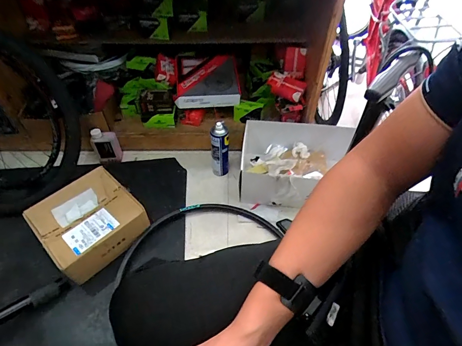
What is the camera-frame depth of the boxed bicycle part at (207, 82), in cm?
121.1
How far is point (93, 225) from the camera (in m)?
0.90
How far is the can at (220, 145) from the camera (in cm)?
113.3
